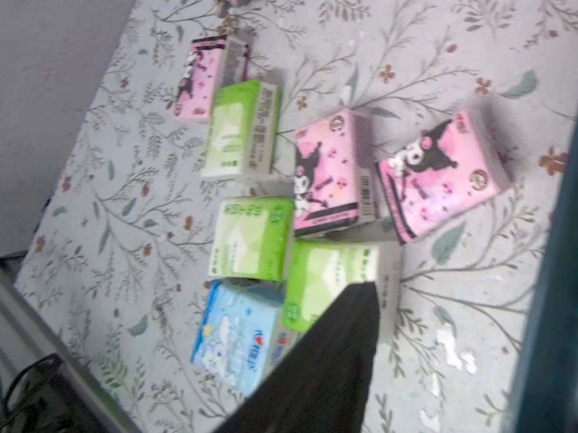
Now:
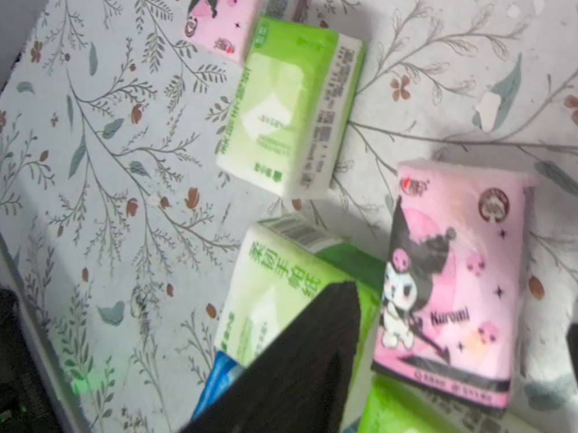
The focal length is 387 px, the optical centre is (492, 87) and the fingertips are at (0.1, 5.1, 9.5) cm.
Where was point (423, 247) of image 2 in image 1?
[308, 158]
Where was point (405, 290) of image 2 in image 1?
[303, 183]
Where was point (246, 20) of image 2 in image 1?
[209, 92]
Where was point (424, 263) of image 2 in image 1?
[309, 164]
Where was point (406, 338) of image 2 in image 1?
[306, 206]
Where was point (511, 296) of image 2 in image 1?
[350, 162]
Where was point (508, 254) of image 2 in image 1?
[346, 143]
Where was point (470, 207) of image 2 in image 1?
[326, 129]
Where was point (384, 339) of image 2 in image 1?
[296, 214]
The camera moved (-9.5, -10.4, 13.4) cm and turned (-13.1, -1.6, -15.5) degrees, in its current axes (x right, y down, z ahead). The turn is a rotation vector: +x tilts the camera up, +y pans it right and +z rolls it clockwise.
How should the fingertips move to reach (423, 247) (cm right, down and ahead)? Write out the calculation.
Same point in image 1: (308, 158)
Lens distortion: small
Corrected for the turn = (308, 158) rotated by (13.1, 1.6, 15.5) degrees = (321, 20)
Disparity in y = 20 - 247 = -227 px
Pixels from centre = 20 - 87 = -67 px
Depth = (focal length * move down - pixels from centre * move ahead) / disparity = (387 * (-10.4) - (-67) * 13.4) / (-227) = (-4024.8 - (-897.8)) / (-227) = -3127 / (-227) = 13.8 cm
Right of the camera ≈ -2.4 cm
Down from the camera ≈ 5.3 cm
Offset = (right, down, depth) - fingertips = (-2.4, 5.3, 13.8) - (0.1, 5.1, 9.5) = (-2.5, 0.2, 4.3) cm
Would the fingertips close on that exact spot? no
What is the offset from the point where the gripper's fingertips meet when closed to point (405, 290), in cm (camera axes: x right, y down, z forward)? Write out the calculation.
Same point in image 1: (303, 183)
Lens distortion: small
Corrected for the turn = (303, 183) rotated by (13.1, 1.6, 15.5) degrees = (312, 42)
Disparity in y = 42 - 290 = -248 px
Pixels from centre = 42 - 87 = -45 px
Depth = (focal length * move down - pixels from centre * move ahead) / disparity = (387 * (-10.4) - (-45) * 13.4) / (-248) = (-4024.8 - (-603)) / (-248) = -3421.8 / (-248) = 13.8 cm
Right of the camera ≈ -3.1 cm
Down from the camera ≈ 6.8 cm
Offset = (right, down, depth) - fingertips = (-3.1, 6.8, 13.8) - (0.1, 5.1, 9.5) = (-3.2, 1.7, 4.3) cm
Would the fingertips close on that exact spot? no
